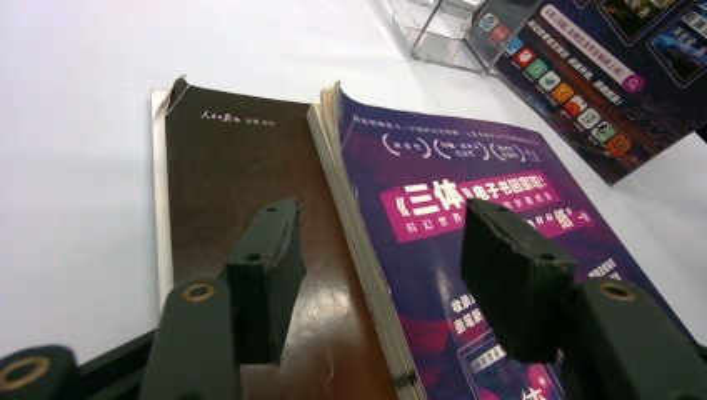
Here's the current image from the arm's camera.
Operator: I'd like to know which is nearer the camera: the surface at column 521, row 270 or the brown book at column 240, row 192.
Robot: The surface at column 521, row 270
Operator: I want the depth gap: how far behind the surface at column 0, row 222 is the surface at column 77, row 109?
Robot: 3.2 centimeters
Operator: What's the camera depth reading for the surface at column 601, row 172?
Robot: 28.9 centimeters
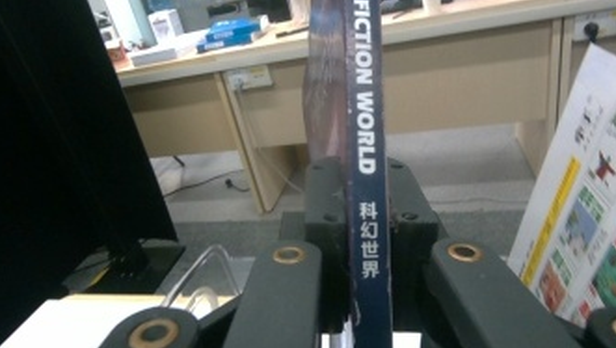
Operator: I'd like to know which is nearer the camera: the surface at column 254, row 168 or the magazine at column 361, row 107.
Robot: The magazine at column 361, row 107
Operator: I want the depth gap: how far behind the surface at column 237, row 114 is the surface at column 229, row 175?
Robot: 60.3 centimeters
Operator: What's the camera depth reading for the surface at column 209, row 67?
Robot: 153.0 centimeters
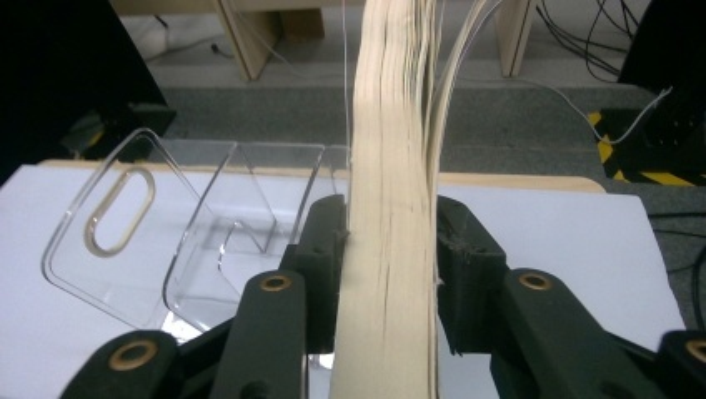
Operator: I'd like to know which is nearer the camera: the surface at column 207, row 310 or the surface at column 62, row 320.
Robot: The surface at column 207, row 310
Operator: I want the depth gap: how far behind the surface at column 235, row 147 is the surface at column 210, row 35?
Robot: 169.8 centimeters
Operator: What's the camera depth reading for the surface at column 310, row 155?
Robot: 30.1 centimeters
